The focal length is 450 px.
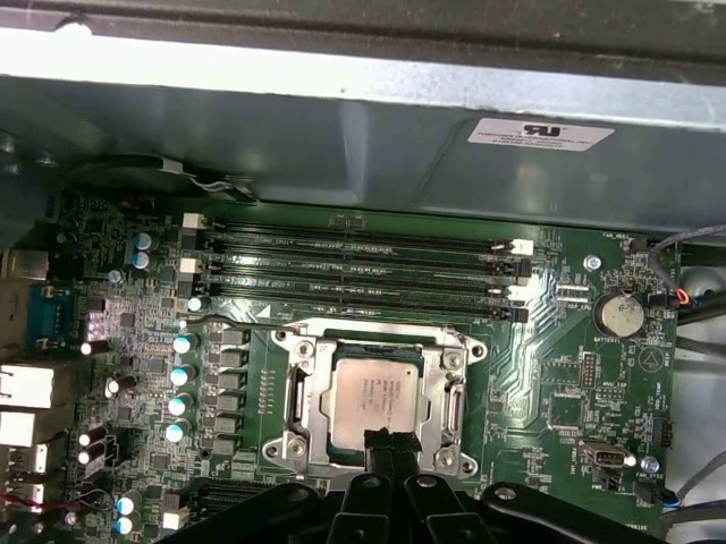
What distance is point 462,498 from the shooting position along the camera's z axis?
4.23 inches

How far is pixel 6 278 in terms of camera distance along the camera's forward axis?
0.621 ft

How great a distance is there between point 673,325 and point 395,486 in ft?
0.584

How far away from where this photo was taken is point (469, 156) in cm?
12.8

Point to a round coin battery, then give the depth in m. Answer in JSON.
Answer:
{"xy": [621, 313], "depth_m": 0.209}

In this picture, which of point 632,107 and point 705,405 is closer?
point 632,107

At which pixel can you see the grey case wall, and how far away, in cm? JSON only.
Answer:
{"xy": [342, 125], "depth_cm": 11.5}

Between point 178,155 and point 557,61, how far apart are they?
0.140 meters

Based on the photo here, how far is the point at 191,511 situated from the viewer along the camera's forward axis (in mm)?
201

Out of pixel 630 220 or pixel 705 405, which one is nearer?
pixel 630 220

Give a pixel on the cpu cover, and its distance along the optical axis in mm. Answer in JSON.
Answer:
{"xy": [374, 337], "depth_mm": 213}

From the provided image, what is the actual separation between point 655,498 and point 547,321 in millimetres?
92

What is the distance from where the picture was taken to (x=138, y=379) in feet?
0.705

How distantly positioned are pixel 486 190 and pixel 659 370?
5.25 inches

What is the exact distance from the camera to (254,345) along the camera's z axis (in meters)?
0.215

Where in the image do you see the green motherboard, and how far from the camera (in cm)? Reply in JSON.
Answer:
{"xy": [568, 373], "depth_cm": 21.5}

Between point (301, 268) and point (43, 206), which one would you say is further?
point (301, 268)

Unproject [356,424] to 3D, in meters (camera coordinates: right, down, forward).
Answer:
(-0.003, 0.068, 0.207)

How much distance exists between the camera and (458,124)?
0.103 metres

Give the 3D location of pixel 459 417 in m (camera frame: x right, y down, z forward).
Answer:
(0.045, 0.065, 0.209)

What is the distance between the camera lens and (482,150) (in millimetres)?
121
